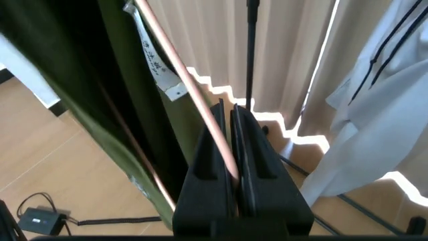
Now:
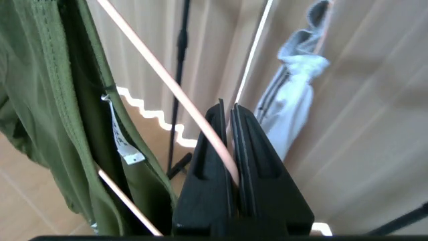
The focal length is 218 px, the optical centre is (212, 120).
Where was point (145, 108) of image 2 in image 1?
[213, 85]
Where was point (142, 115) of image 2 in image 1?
[212, 91]
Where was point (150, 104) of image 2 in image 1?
[218, 81]
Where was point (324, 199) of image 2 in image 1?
out of view
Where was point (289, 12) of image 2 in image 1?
out of view
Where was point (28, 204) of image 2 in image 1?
[128, 182]
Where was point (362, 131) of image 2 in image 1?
out of view
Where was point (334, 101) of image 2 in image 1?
out of view
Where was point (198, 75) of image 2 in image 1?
[269, 38]
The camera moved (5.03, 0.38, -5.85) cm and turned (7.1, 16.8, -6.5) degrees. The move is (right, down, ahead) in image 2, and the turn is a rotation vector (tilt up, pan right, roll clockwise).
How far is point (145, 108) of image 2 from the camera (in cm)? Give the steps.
Match in image 1: (213, 85)
Lens distortion: small
With the camera's turn undone = (213, 85) rotated by (-7.1, -16.8, 6.5) degrees = (150, 108)
Parallax in x = 150 − 145 = 5 px, too small to triangulate
Depth ≈ 125.6 cm
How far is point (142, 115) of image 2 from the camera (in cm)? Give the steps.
Match in image 1: (212, 91)
Lens distortion: small
With the camera's turn undone = (212, 91) rotated by (-7.1, -16.8, 6.5) degrees = (148, 114)
Parallax in x = 148 − 142 = 6 px, too small to triangulate
Depth ≈ 126.7 cm
